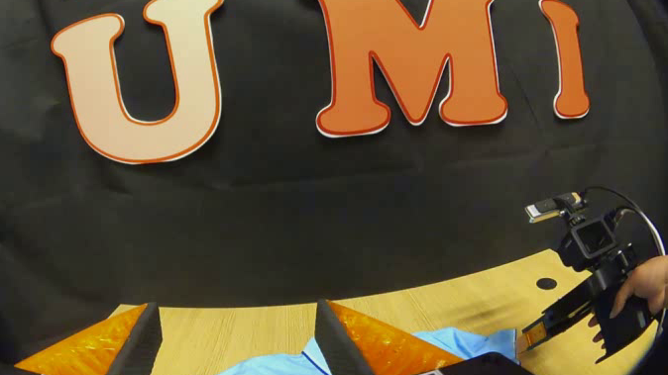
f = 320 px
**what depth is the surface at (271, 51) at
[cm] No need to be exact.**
It's roughly 44cm from the lens.

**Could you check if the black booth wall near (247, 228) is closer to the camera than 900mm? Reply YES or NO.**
YES

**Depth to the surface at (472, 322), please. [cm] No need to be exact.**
Around 52cm.

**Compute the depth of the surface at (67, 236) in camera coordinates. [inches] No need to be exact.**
Depth: 19in.

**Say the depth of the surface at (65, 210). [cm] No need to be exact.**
Around 46cm.

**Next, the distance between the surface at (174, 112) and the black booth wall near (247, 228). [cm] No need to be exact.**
Approximately 26cm.

